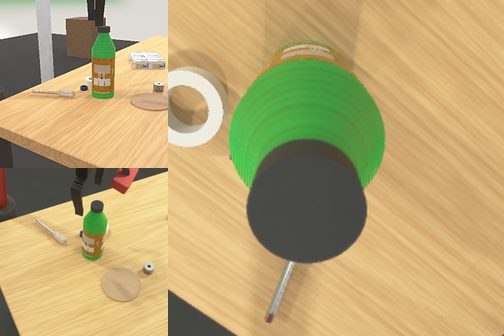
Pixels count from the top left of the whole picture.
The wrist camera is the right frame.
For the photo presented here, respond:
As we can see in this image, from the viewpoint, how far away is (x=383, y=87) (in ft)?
0.877

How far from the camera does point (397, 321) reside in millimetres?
341

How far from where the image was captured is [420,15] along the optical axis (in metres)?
0.252

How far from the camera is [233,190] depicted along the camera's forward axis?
0.288m

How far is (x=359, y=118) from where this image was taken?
131 millimetres
